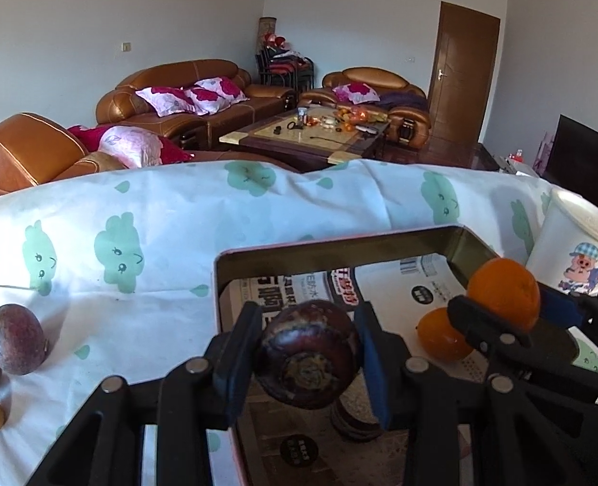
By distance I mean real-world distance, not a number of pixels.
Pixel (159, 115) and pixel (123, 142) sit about 100.6 centimeters from each other.
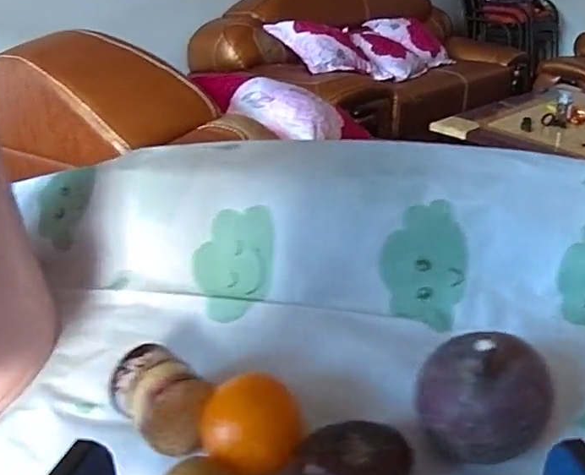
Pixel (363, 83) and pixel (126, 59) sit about 123.6 centimeters from each other.
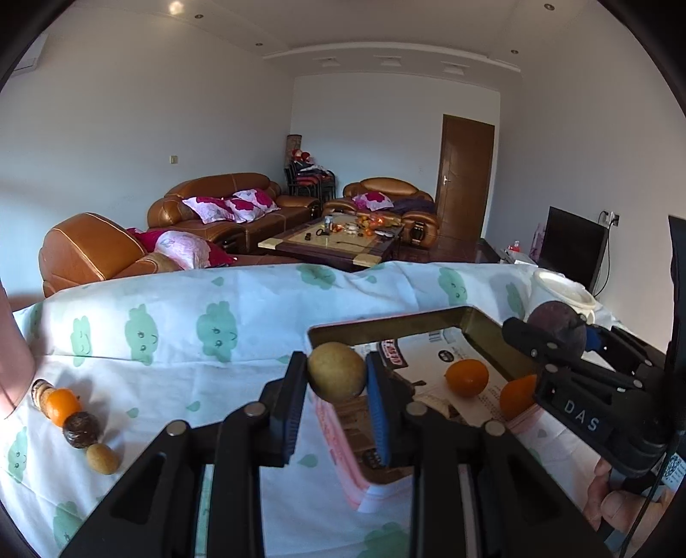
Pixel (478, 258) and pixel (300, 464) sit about 383.3 centimeters from each other.
